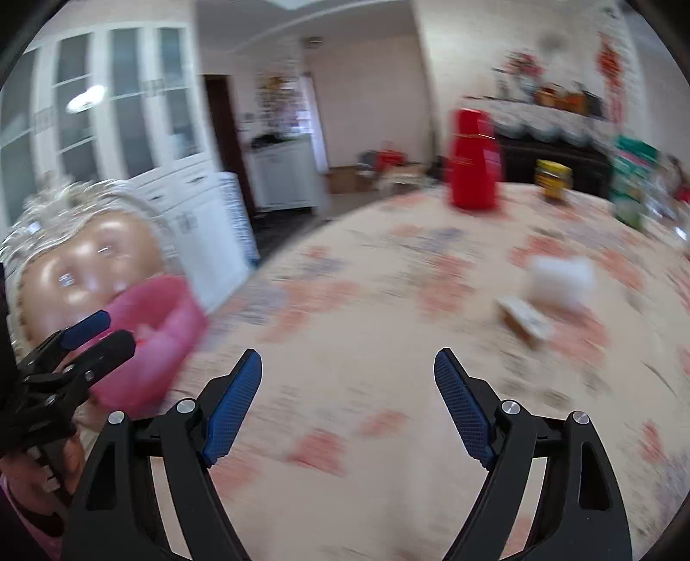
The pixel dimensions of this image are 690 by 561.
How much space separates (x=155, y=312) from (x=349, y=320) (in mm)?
383

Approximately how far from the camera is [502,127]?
5.519 feet

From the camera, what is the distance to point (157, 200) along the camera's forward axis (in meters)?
1.223

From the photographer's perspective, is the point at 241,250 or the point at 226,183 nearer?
the point at 226,183

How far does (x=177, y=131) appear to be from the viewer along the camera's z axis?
1242mm

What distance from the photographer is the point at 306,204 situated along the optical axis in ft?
10.481

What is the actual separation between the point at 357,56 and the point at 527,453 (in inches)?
174.36

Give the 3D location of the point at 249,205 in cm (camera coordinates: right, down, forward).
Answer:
(-124.6, -101.5, 312.8)

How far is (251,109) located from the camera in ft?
9.193

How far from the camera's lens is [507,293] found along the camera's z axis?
0.958ft

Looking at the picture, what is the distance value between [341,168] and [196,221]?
287.7 cm

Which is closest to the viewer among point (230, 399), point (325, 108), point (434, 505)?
point (230, 399)

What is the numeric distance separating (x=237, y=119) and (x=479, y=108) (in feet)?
8.928

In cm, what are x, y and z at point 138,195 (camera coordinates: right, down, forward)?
(-52.1, -22.5, 48.4)

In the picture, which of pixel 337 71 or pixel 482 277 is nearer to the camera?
pixel 482 277

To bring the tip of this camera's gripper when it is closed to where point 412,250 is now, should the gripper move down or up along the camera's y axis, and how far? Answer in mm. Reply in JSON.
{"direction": "up", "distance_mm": 92}

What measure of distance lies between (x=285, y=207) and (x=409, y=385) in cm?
336.8

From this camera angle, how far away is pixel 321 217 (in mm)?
3110

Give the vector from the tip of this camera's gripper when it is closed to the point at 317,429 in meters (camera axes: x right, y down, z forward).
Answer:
(-0.025, 0.079, 0.061)

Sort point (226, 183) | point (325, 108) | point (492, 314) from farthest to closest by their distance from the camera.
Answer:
point (325, 108)
point (226, 183)
point (492, 314)

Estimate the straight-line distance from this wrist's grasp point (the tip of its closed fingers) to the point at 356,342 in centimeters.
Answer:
14.2

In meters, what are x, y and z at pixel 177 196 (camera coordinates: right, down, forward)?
(-1.068, -0.556, 1.365)

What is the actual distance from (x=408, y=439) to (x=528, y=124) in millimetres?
2529

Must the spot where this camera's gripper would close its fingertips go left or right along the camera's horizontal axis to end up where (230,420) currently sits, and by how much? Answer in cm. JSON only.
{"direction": "left", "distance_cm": 4.3}

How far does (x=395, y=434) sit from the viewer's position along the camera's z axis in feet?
0.583

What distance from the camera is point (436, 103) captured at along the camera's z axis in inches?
80.04

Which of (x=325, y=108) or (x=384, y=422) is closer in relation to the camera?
(x=384, y=422)
